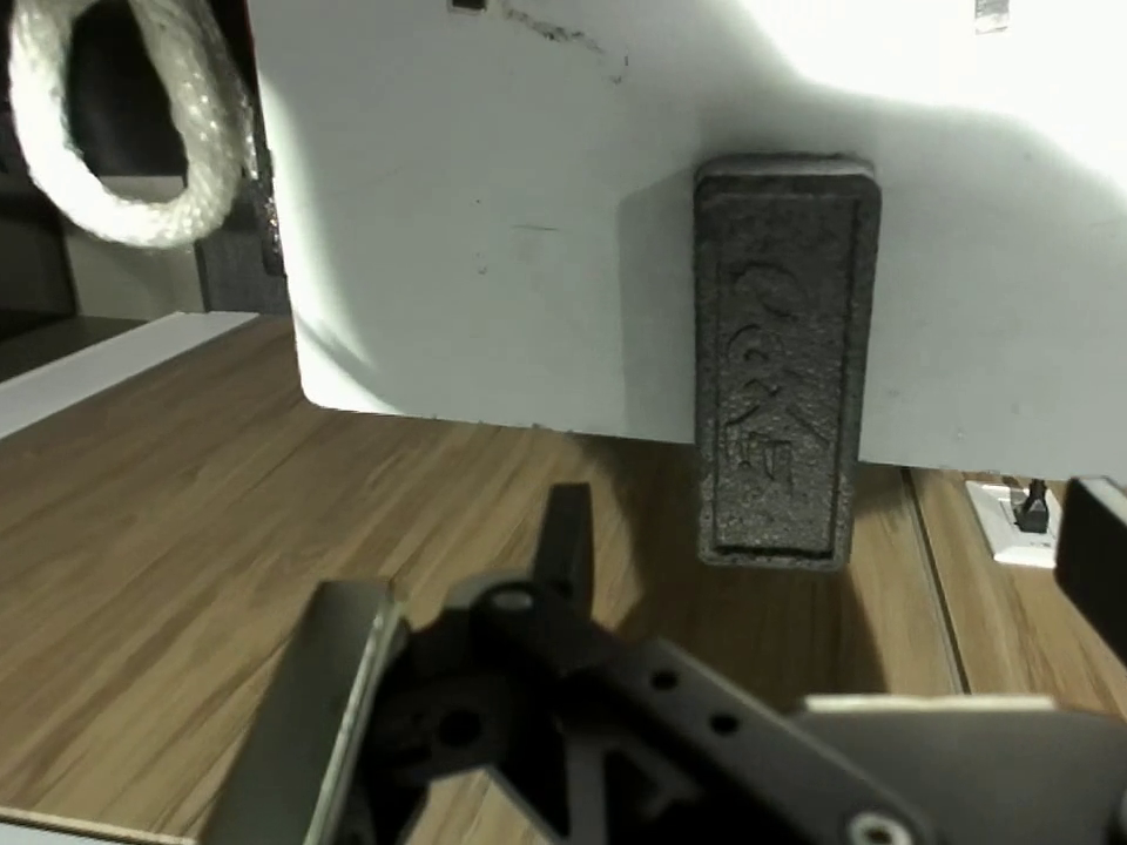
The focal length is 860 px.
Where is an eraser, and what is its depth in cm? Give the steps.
Location: (783, 377)
Edges: (787, 157), (787, 568)
Apparent size = 568 - 157 = 411 px
True size: about 12.3 cm
Distance = focal length * true size / apparent size = 860 * 12.3 / 411 = 25.7 cm
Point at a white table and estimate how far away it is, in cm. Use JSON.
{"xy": [453, 283], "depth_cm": 28.2}
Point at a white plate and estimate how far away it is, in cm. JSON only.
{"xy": [1024, 549], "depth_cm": 77.0}
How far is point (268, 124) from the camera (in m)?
0.272
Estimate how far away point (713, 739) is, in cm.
8.2
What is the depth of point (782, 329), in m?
0.243
